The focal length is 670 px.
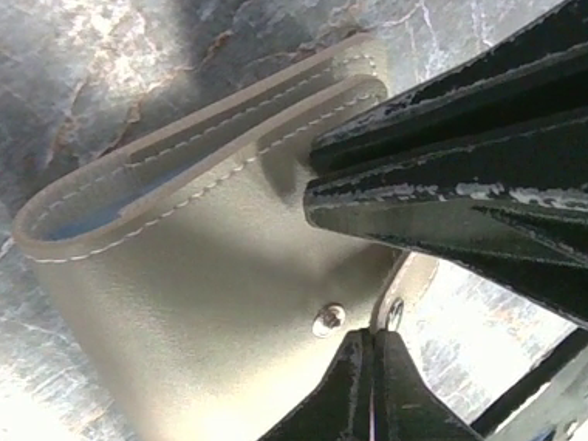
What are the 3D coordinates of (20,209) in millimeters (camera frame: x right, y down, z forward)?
(-45, -2, 118)

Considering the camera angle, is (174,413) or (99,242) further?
(174,413)

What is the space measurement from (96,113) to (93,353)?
0.145ft

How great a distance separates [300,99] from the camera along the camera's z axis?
13.3 cm

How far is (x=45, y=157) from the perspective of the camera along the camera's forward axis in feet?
0.380

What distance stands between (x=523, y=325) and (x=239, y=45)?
8.15 inches

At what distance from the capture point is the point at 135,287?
0.119 metres

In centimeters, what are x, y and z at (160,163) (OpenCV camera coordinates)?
(-2.3, -1.0, 12.4)

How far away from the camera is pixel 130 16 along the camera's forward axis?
0.366 ft

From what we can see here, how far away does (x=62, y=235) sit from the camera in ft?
0.374

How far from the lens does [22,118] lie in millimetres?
110

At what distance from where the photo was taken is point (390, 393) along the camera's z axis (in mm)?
100

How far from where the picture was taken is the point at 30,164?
0.115 metres

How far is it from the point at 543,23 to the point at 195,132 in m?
0.064

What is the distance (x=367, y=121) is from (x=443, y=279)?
0.371ft

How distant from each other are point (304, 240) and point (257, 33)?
41mm

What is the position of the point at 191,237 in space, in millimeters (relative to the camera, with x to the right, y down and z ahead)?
(-18, 3, 122)

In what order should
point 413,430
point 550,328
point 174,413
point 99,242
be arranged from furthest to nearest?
point 550,328
point 174,413
point 99,242
point 413,430

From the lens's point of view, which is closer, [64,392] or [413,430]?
[413,430]

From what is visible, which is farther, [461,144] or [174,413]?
[174,413]

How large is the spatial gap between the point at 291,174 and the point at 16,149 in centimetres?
4.6

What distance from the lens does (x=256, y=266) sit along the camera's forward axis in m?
0.134

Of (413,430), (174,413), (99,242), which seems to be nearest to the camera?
(413,430)
